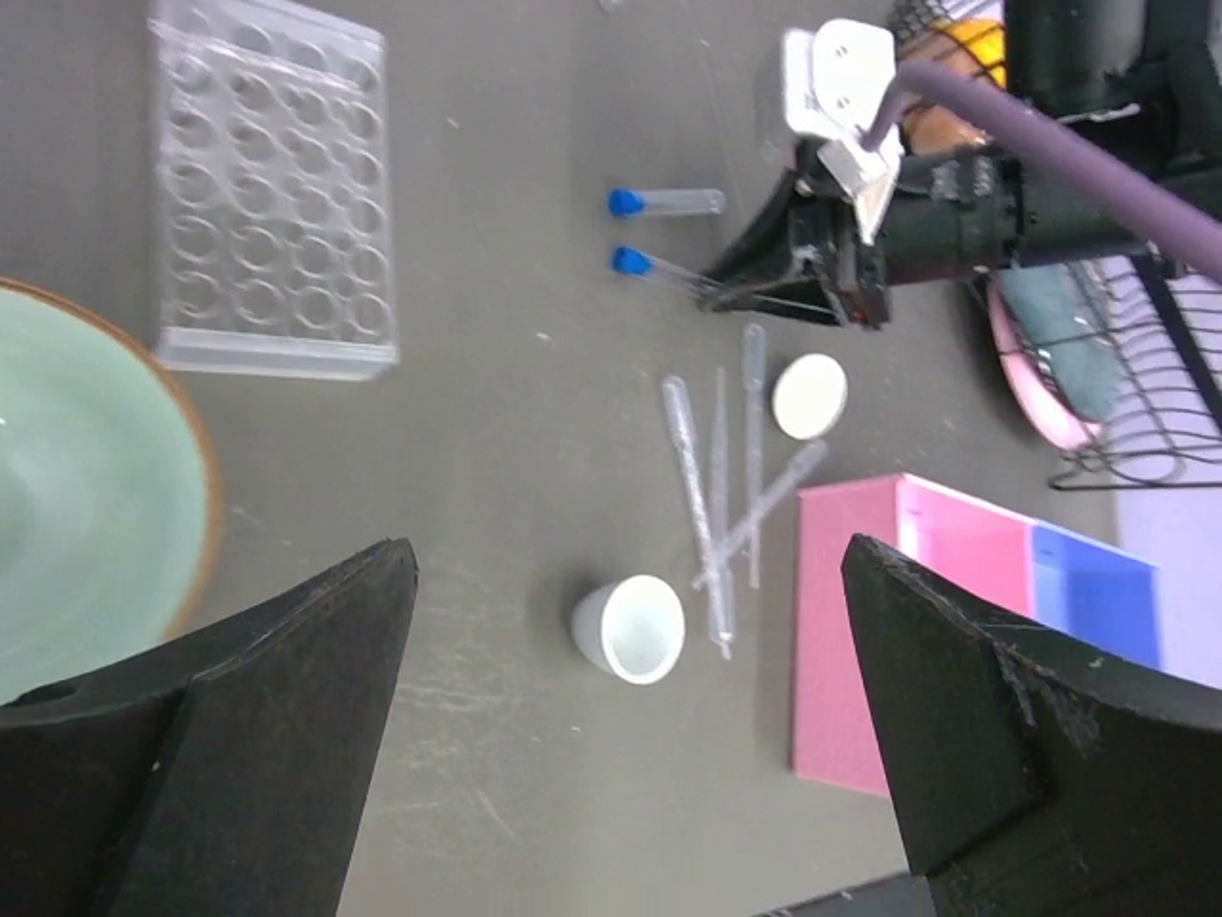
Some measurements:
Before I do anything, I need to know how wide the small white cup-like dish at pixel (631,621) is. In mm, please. 49mm
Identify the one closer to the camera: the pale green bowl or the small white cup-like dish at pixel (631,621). the pale green bowl
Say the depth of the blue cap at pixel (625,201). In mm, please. 391mm
